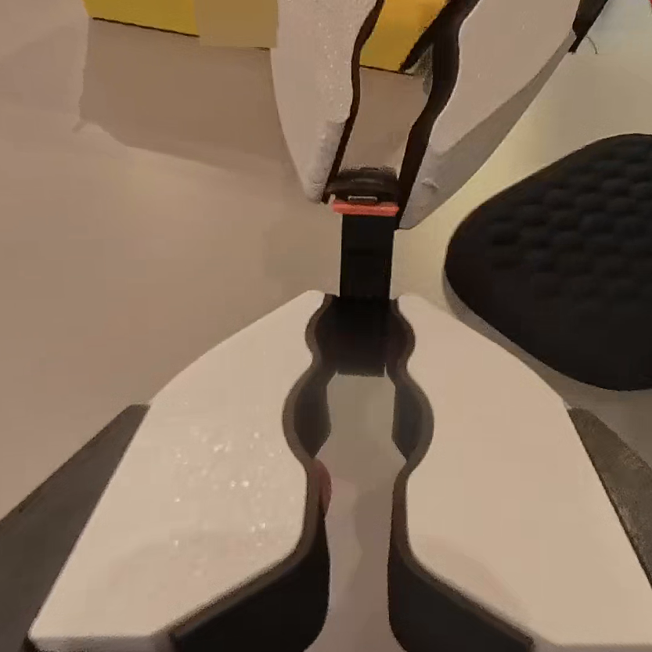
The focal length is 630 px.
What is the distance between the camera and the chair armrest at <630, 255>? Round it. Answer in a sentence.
From where the picture was taken, the chair armrest at <630, 255> is about 28 centimetres away.

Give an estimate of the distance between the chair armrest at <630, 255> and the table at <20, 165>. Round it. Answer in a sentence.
The segment joining the chair armrest at <630, 255> and the table at <20, 165> has a length of 33 centimetres.

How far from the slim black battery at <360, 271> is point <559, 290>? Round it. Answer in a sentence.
The straight-line distance between point <559, 290> and the slim black battery at <360, 271> is 17 centimetres.

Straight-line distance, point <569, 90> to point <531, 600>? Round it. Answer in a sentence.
The estimated distance from point <531, 600> to point <569, 90> is 44 centimetres.

